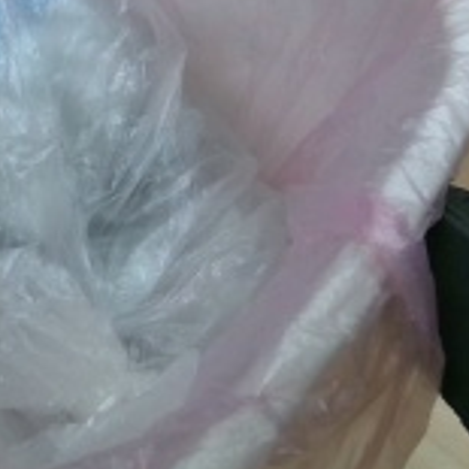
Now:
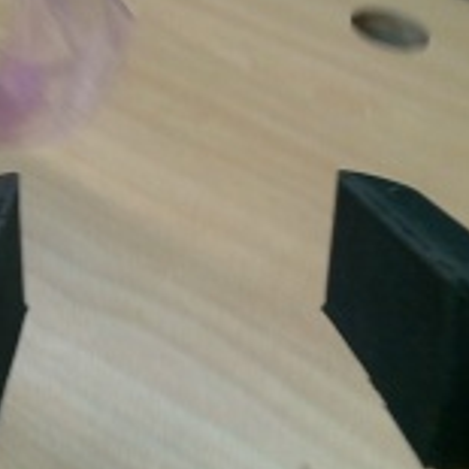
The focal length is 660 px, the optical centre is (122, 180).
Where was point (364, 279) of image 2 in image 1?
on the gripper
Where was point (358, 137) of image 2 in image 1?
out of view
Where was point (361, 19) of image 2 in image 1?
out of view
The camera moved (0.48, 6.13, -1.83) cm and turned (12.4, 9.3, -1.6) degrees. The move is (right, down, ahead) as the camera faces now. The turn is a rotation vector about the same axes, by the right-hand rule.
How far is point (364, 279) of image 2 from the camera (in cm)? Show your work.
Match in image 1: it moves with the camera, so can't triangulate
Depth by eye: about 8.9 cm
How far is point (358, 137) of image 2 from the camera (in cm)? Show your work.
Match in image 1: out of view, so can't triangulate
Depth by eye: about 33.0 cm
